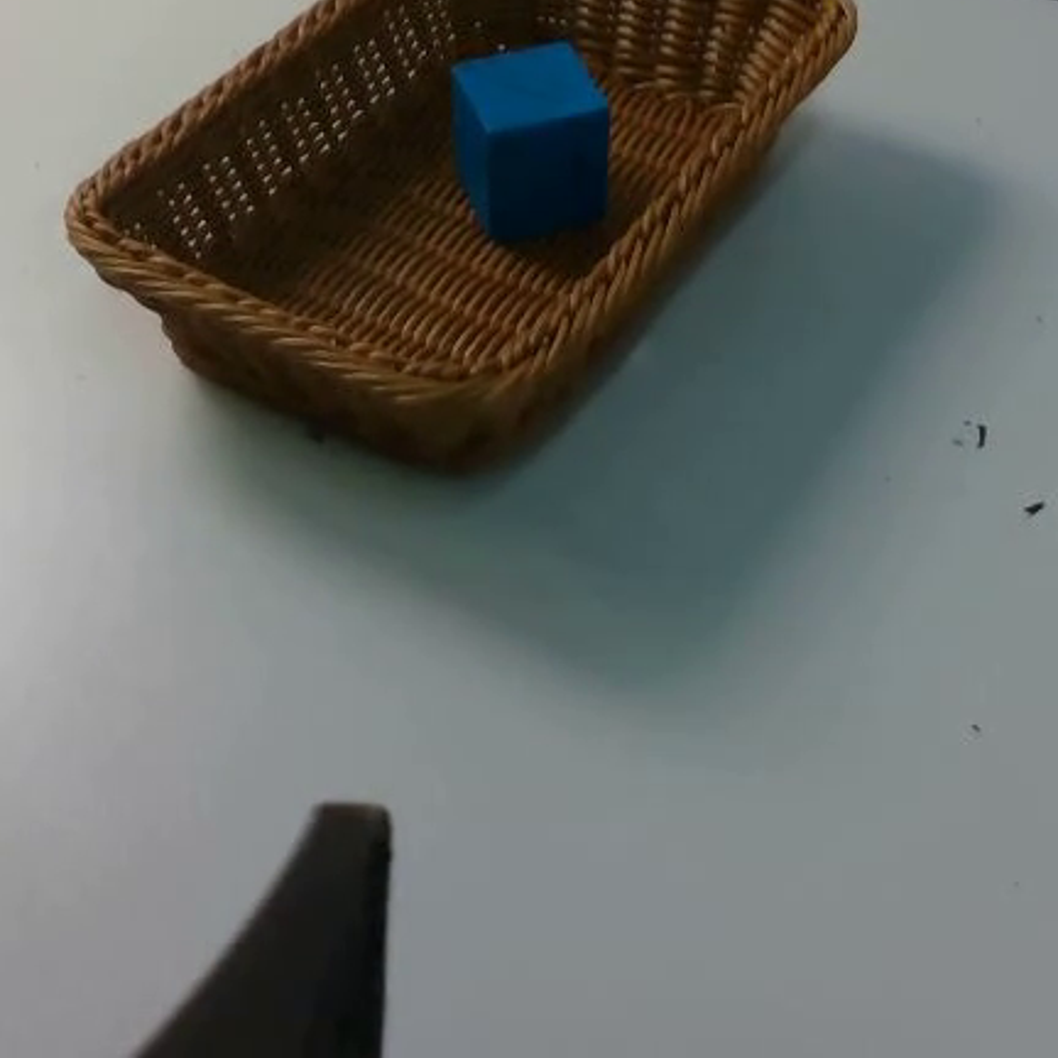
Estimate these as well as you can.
* **required jaw opening for the cube:** 6.1 centimeters
* **closest to lens, the basket or the cube:** the basket
